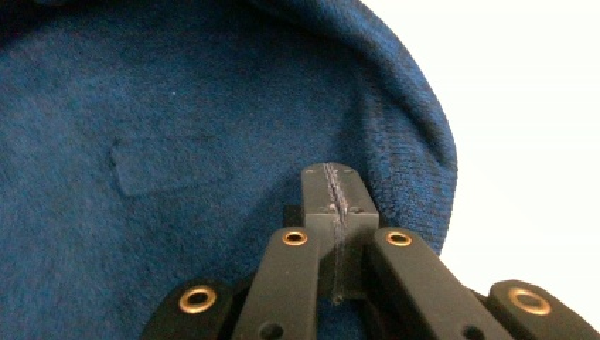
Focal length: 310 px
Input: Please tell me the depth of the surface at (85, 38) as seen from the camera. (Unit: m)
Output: Approx. 0.104 metres
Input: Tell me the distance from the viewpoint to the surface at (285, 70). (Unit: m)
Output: Approx. 0.111 metres
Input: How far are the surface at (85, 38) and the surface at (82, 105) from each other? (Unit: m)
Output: Approx. 0.023 metres
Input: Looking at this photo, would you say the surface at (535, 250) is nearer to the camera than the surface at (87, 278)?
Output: No
